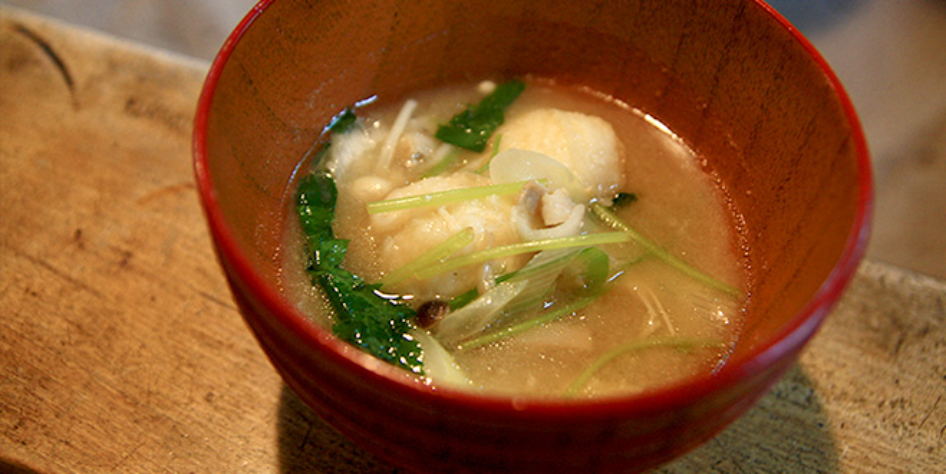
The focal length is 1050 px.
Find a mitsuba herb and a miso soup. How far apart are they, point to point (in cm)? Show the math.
Mitsuba herb: pixel (348, 287), depth ≈ 18.7 cm
Miso soup: pixel (518, 242), depth ≈ 19.2 cm
Gap in the image plane ≈ 3.2 cm
Depth gap = 19.2 - 18.7 = 0.5 cm
Distance = √(gap in the image plane² + depth gap²) = √(3.2² + 0.5²) = 3.2 cm
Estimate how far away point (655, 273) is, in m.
0.197
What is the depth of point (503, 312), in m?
0.185
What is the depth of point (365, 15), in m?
0.211
